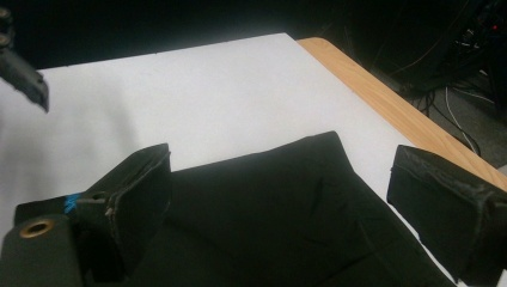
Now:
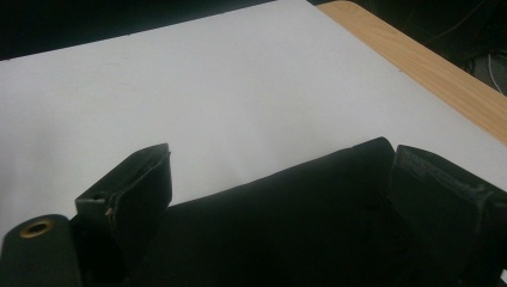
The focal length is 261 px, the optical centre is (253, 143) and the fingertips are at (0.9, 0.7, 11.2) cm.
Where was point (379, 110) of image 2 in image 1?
[333, 116]
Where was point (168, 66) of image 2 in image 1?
[187, 78]
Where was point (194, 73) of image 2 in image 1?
[205, 84]
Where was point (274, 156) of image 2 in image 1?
[252, 143]
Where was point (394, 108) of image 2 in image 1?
[343, 115]
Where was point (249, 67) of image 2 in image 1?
[244, 83]
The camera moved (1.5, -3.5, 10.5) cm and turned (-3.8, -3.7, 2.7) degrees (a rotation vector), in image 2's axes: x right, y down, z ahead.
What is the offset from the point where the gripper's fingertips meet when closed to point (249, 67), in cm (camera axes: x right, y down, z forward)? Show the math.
In image 1: (244, 83)
Lens distortion: small
Corrected for the turn = (244, 83) rotated by (3.8, 3.7, -2.7) degrees = (258, 65)
Shift in x = 258 - 249 = 9 px, too small to triangulate
Estimated depth ~ 27.7 cm
Right of the camera = (x - centre x) * depth / focal length = (249 - 253) * 27.7 / 261 = -0.4 cm
Down from the camera = (y - centre y) * depth / focal length = (67 - 143) * 27.7 / 261 = -8.1 cm
Offset = (right, down, depth) - fingertips = (-0.4, -8.1, 27.7) - (0.9, 0.7, 11.2) = (-1.3, -8.8, 16.5) cm
Between the fingers? no
